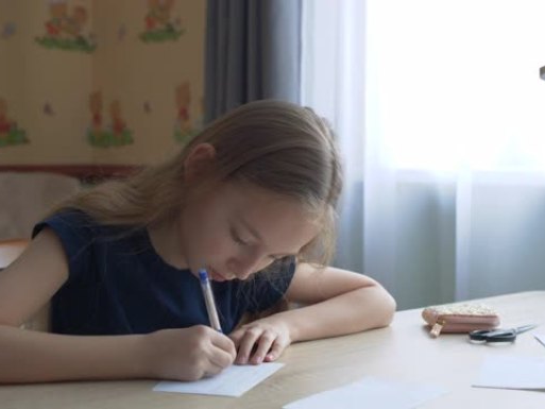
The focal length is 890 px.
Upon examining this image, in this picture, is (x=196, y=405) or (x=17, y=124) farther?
(x=17, y=124)

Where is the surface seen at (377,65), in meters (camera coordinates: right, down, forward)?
(0.27, -0.36, 2.32)

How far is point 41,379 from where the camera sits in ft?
3.30

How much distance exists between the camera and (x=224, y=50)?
274cm

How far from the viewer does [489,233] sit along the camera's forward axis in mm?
2077

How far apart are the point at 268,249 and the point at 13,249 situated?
0.55 metres

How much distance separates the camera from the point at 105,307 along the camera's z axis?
1.34 meters

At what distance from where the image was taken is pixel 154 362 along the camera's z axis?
1.02m

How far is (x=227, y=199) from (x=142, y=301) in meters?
0.25

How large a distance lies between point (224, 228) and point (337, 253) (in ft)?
4.14

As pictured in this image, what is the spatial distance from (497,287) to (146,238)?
3.41 feet

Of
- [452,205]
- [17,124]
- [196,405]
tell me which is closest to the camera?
[196,405]

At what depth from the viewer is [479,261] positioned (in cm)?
211

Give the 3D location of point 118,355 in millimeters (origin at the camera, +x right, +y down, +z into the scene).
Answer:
(-178, 174, 1031)

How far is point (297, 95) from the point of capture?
100 inches

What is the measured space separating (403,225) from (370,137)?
0.25 meters

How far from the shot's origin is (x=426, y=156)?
221 cm

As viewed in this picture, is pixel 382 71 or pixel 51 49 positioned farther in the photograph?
pixel 51 49

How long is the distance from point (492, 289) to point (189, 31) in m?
1.63

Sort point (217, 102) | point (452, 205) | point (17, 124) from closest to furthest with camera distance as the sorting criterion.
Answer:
point (452, 205) → point (217, 102) → point (17, 124)

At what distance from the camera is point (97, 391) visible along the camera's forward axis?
975 mm

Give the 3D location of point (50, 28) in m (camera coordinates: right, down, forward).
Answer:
(-0.87, -0.69, 3.52)

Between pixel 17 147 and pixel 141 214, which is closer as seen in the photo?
pixel 141 214
